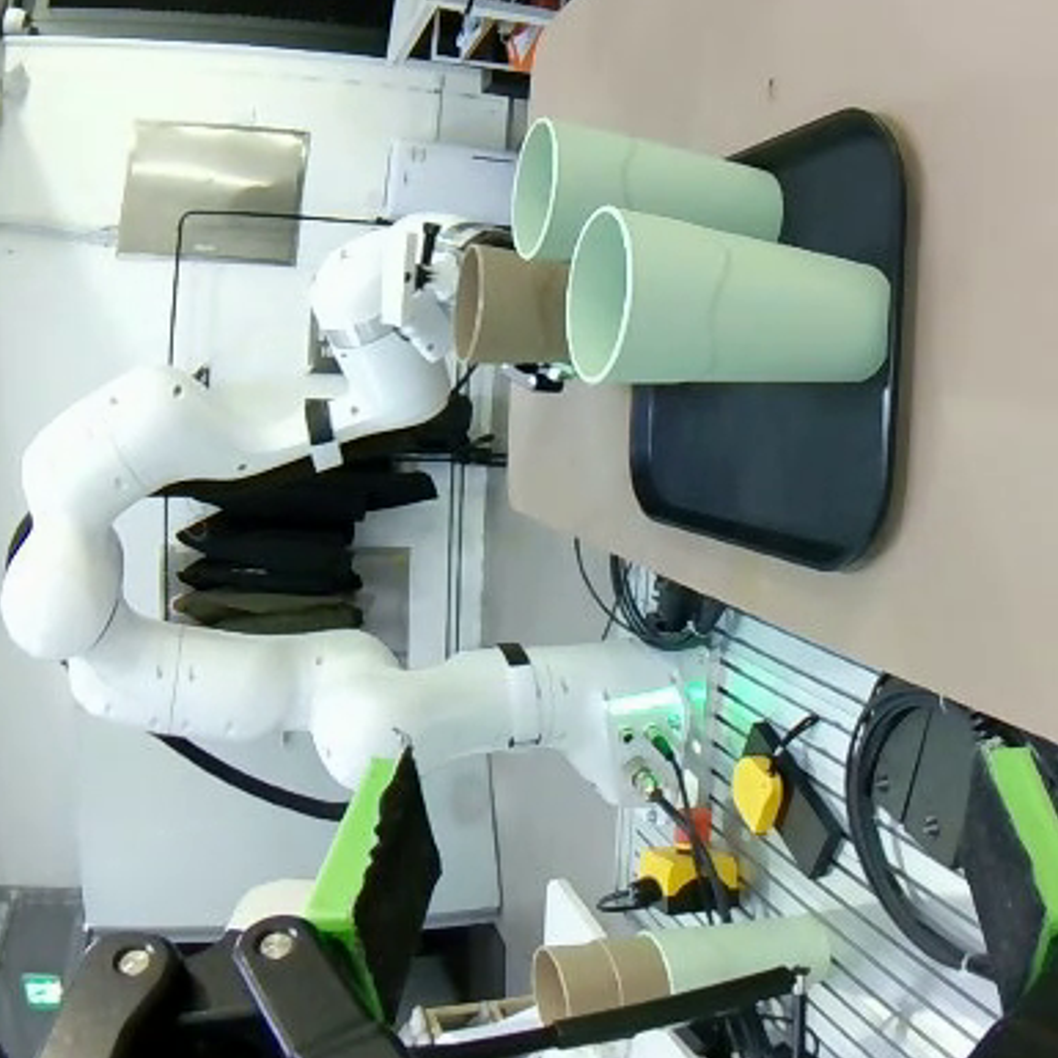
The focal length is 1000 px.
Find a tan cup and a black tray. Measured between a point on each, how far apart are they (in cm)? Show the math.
Tan cup: pixel (512, 300), depth ≈ 66.3 cm
Black tray: pixel (773, 468), depth ≈ 63.3 cm
Gap in the image plane ≈ 20.8 cm
Depth gap = 66.3 - 63.3 = 3.0 cm
Distance = √(gap in the image plane² + depth gap²) = √(20.8² + 3.0²) = 21.0 cm
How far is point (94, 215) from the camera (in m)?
3.591
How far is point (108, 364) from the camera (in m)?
3.702
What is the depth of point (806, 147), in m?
0.584
